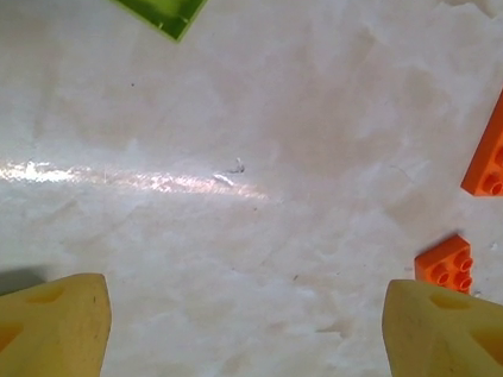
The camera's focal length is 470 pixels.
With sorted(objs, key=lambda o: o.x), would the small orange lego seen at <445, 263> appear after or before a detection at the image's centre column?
after
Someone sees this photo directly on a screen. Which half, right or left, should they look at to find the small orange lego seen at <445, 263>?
right
